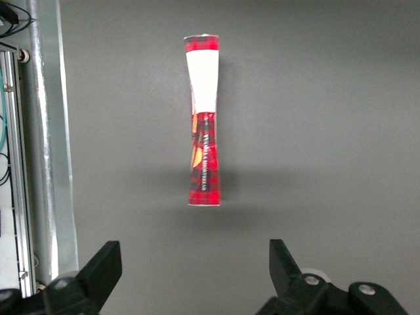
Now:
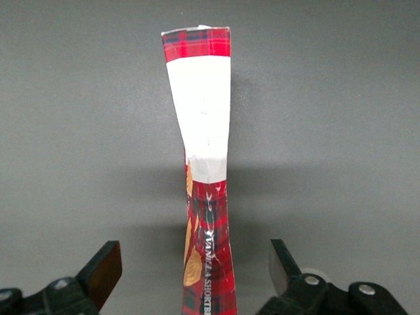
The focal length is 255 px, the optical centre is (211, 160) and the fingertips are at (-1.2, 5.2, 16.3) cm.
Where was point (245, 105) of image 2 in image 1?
[230, 79]
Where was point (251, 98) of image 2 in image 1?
[233, 74]
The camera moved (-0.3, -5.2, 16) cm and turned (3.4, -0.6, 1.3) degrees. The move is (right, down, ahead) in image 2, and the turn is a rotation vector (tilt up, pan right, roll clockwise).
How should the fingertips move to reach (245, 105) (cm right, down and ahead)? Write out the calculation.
Same point in image 1: (230, 79)
Lens distortion: small, but the point shifts too little to triangulate reliably
Estimated depth ≈ 25.1 cm
Right of the camera = (x - centre x) · depth / focal length = (245 - 211) · 25.1 / 255 = 3.3 cm
Down from the camera = (y - centre y) · depth / focal length = (105 - 160) · 25.1 / 255 = -5.4 cm
From the fingertips = (right, down, depth) - fingertips = (3.3, -5.4, 25.1) - (-1.2, 5.2, 16.3) = (4.5, -10.6, 8.8) cm
Between the fingers? no
